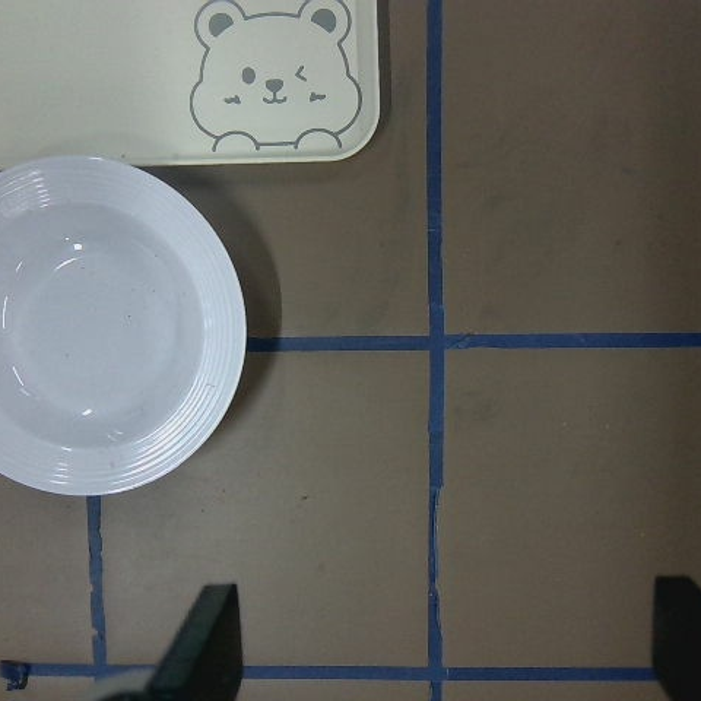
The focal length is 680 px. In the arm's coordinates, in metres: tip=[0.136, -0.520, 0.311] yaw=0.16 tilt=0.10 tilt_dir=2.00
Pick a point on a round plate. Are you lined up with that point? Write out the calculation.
Round plate: pixel (85, 310)
Where the gripper would land: (423, 426)
Error right in the picture ≈ -0.233 m
Error up in the picture ≈ 0.088 m
Picture right, in the arm's axes = (cos(yaw), sin(yaw)) = (cos(0.16), sin(0.16)) = (0.987, 0.159)
Picture up, in the arm's axes = (-sin(yaw), cos(yaw)) = (-0.159, 0.987)
Move = error right × picture right + error up × picture up = -0.233 × (0.987, 0.159) + 0.088 × (-0.159, 0.987) = (-0.244, 0.050) m
New position = tip + move = (0.136, -0.520) + (-0.244, 0.050) = (-0.108, -0.470) m
Distance to move = √((-0.244)² + 0.050²) = 0.249 m
Lined up (within 0.02 m)? 0.249 ≥ 0.02, so no
